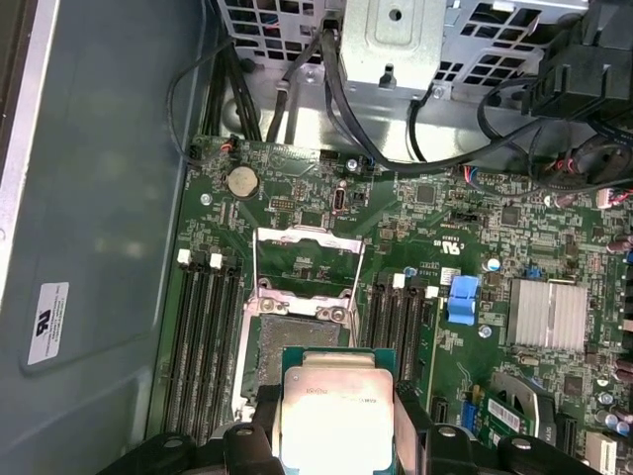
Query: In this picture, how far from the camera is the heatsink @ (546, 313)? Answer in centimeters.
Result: 24.5
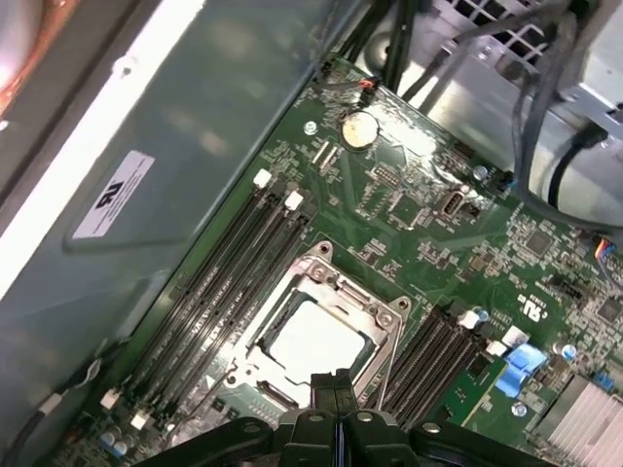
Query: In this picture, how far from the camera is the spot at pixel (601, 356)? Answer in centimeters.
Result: 22.5
